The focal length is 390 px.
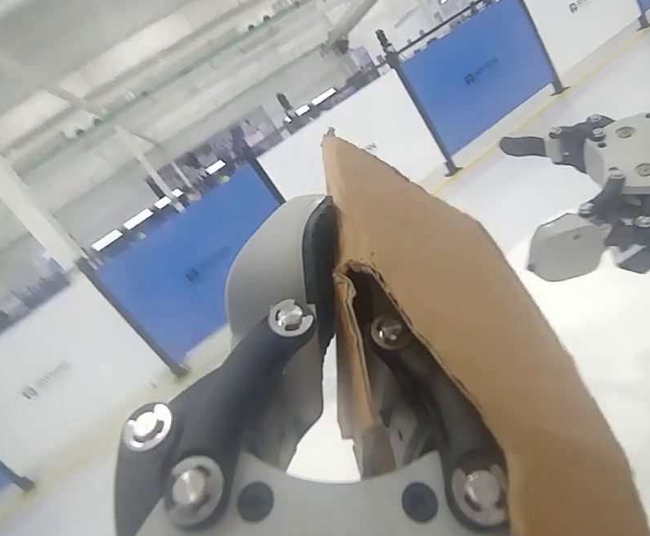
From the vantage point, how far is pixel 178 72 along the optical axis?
509.4 cm

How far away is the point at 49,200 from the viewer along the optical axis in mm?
4828

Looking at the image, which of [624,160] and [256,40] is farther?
[256,40]

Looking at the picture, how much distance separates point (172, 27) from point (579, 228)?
6.042m

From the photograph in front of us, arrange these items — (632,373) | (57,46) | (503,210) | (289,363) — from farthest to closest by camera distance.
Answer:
1. (57,46)
2. (503,210)
3. (632,373)
4. (289,363)

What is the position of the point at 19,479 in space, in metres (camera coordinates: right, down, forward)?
(-2.553, 1.771, 3.315)

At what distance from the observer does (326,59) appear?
5.322m

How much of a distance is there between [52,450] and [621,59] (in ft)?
20.512

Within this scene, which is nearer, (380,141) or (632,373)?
(632,373)

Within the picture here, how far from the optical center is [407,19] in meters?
5.213

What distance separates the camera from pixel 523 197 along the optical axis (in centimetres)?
240.8

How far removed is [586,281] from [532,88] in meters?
3.601

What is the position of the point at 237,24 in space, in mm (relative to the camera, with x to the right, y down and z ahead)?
(-1232, -3370, 5105)

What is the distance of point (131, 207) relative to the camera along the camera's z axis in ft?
16.548

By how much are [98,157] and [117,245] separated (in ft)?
7.919

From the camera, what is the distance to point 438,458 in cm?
6.9

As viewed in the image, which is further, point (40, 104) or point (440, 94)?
point (40, 104)

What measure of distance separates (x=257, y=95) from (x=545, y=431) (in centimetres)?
583.6

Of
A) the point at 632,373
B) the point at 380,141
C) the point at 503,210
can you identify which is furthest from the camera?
the point at 380,141

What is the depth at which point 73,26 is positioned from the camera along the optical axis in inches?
169.83

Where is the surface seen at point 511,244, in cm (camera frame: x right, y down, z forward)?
(103.2, -12.5, 208.3)

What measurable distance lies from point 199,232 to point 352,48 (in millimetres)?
3894

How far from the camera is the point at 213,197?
312.5cm
